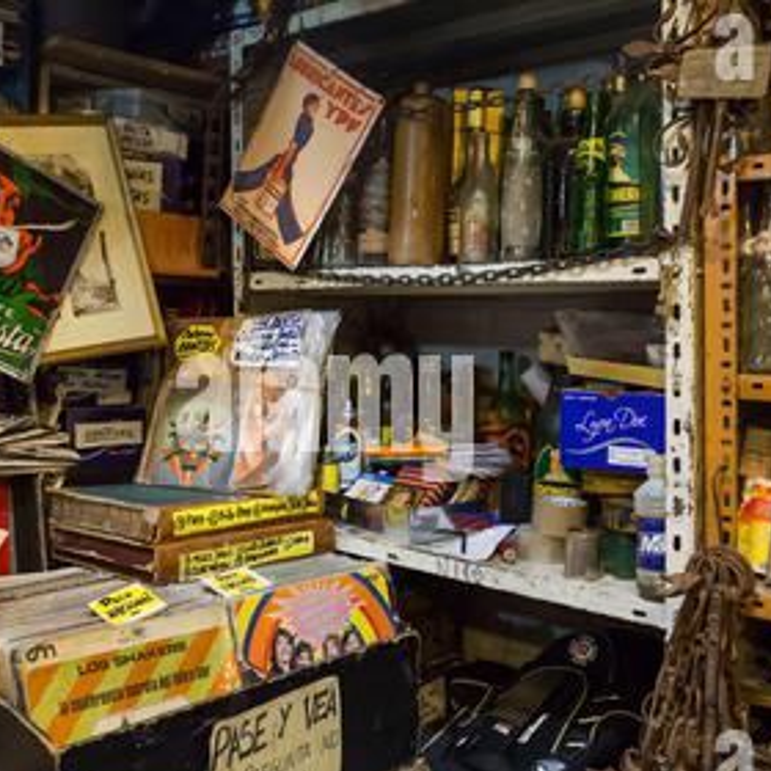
<question>Which spans more at its longest, the hanging chain at pixel (x=483, y=271) or the old book at pixel (x=196, y=549)?</question>
<answer>The hanging chain</answer>
<question>What's the depth to the rusty metal object at pixel (x=695, y=689)?</question>
<answer>2.21 metres</answer>
<question>Length of the green glass bottle at pixel (x=634, y=163) (longest side)?</question>
<answer>0.27 metres</answer>
<question>Find the true width of the green glass bottle at pixel (x=634, y=163).</question>
<answer>0.08 metres</answer>
<question>Let's figure out how wide the hanging chain at pixel (x=483, y=271) is.</question>
<answer>0.03 metres</answer>
